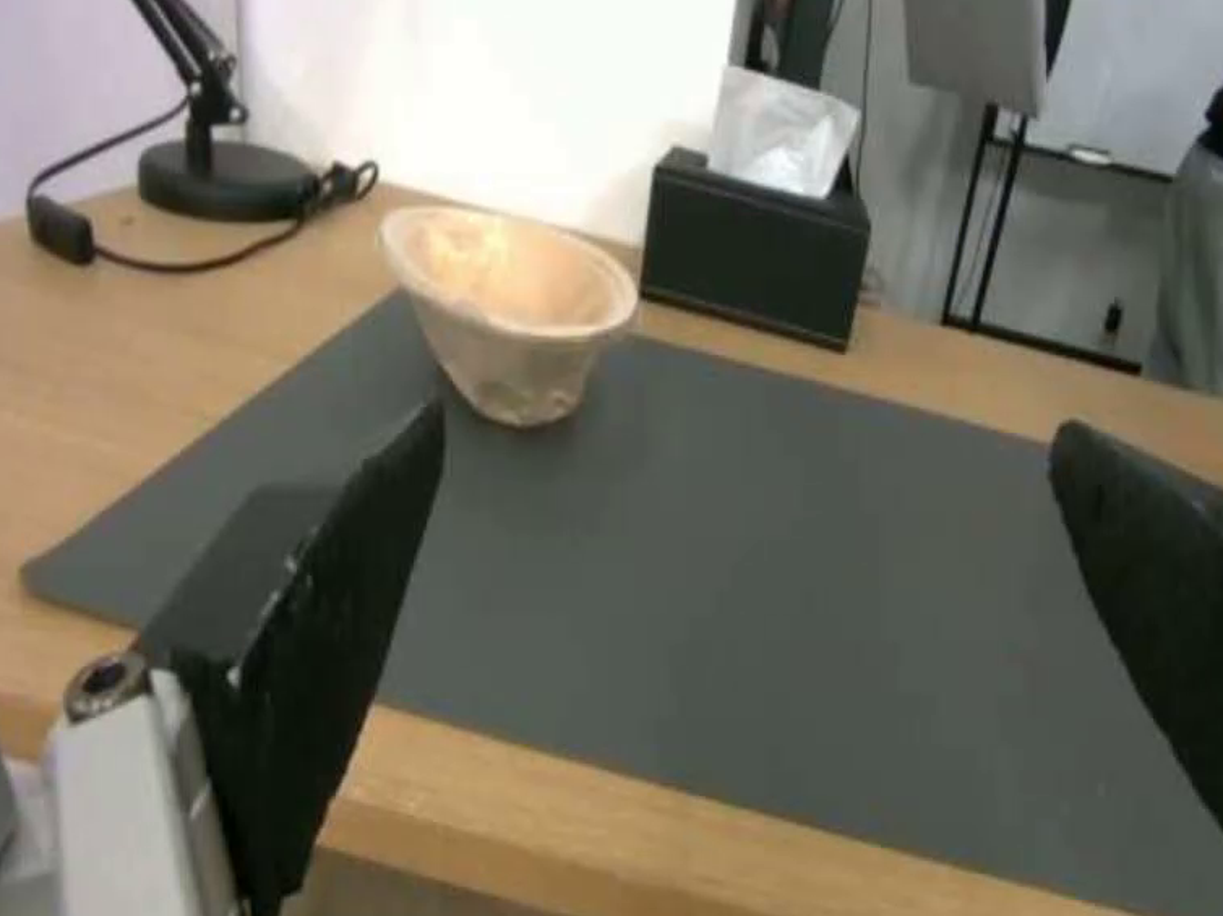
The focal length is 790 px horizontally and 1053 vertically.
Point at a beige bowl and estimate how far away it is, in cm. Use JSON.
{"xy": [558, 294], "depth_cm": 54.8}
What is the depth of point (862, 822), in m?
0.29
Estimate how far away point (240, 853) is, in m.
0.08
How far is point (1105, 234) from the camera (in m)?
2.91
